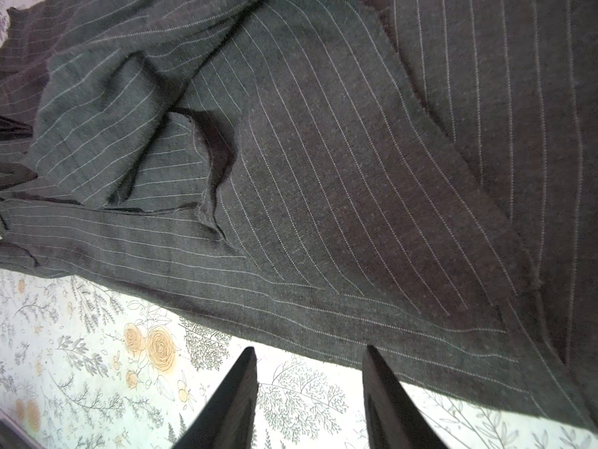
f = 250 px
Operator: Point to any hem, then give the depth in m.
Robot: (305, 330), 0.172 meters
